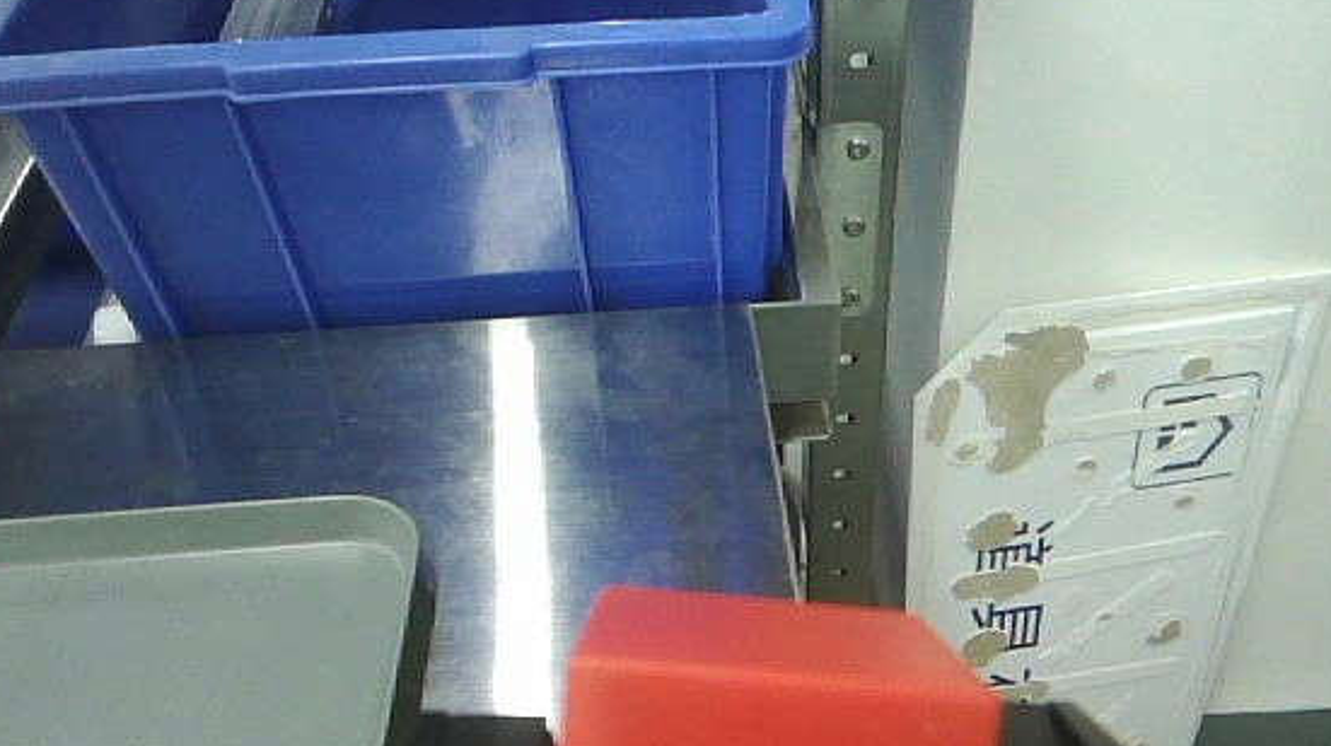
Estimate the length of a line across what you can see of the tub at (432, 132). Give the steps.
Real size: about 31.7 cm
Opposite edges: (20, 132), (783, 132)
Apparent size = 783 - 20 = 763 px
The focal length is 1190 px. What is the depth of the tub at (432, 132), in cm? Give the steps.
Depth = focal length * real size / apparent size = 1190 * 31.7 / 763 = 49.4 cm
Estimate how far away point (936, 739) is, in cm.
9.0
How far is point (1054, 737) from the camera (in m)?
0.103
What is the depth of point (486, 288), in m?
0.574
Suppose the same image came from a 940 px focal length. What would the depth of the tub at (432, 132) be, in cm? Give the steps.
Depth = focal length * real size / apparent size = 940 * 31.7 / 763 = 39.1 cm
